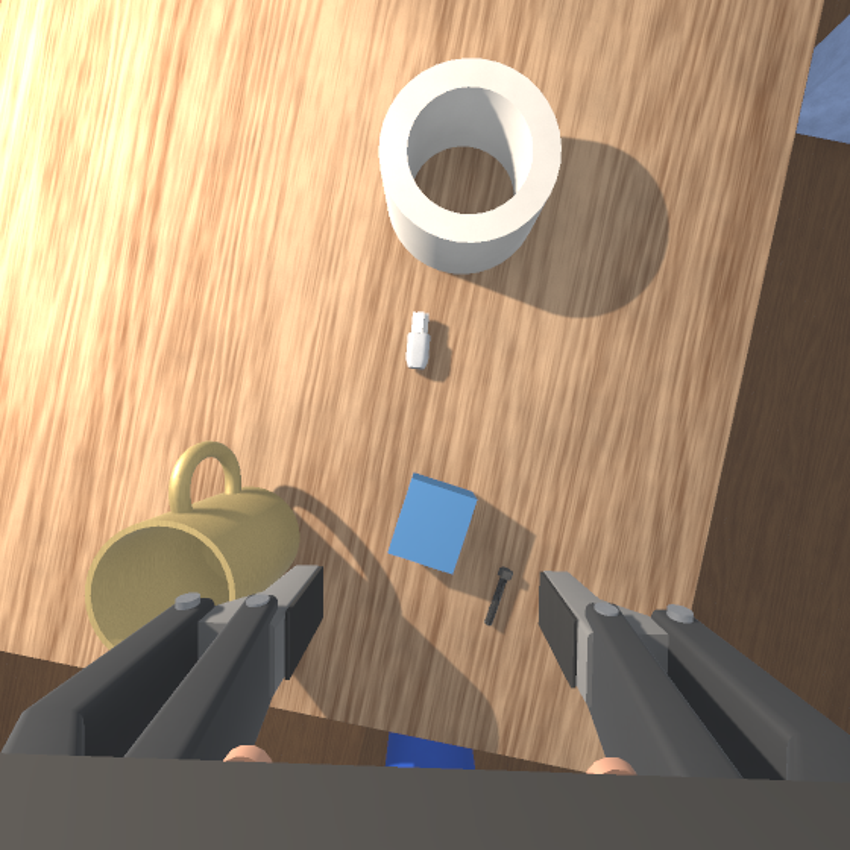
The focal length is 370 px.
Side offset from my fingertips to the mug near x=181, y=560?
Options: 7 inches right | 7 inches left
7 inches left
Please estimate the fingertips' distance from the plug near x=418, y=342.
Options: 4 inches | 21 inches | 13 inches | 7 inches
7 inches
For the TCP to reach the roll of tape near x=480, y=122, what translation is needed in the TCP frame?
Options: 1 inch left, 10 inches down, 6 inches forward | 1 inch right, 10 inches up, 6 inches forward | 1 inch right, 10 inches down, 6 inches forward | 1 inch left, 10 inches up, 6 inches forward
1 inch right, 10 inches up, 6 inches forward
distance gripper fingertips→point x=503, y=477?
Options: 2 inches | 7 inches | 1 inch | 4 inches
7 inches
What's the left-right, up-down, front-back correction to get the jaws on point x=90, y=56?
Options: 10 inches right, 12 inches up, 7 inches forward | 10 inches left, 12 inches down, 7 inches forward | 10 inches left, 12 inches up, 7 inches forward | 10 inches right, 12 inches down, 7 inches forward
10 inches left, 12 inches up, 7 inches forward
